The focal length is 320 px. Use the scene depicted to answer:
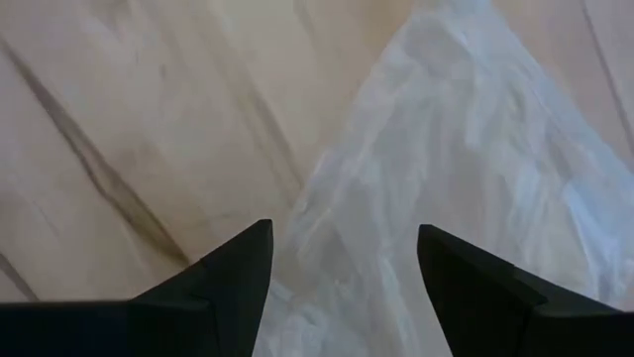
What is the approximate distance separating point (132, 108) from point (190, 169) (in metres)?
0.03

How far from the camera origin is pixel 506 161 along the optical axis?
178mm

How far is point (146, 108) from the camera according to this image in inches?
4.74

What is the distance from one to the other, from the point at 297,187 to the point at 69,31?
0.10 meters

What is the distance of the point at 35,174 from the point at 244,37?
9.1cm

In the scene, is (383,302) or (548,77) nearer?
(383,302)

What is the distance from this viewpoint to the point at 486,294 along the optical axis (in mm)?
69

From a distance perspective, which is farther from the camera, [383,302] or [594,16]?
[594,16]

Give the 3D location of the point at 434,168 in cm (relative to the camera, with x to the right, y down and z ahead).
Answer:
(5.9, -0.6, 16.2)

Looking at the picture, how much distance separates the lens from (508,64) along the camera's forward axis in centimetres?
18.1

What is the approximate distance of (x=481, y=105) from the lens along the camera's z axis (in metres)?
0.17

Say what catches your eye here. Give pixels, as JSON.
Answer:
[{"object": "clear plastic bag", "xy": [447, 178]}]

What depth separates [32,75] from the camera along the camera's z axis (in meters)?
0.11

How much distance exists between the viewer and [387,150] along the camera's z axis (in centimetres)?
15.3

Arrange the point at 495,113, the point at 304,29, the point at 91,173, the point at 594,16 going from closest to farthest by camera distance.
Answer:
the point at 91,173 → the point at 304,29 → the point at 495,113 → the point at 594,16

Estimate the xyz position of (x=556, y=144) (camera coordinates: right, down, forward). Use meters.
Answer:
(0.144, -0.022, 0.192)

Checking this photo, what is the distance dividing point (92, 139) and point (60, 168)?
14mm

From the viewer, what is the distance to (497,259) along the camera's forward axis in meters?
0.08
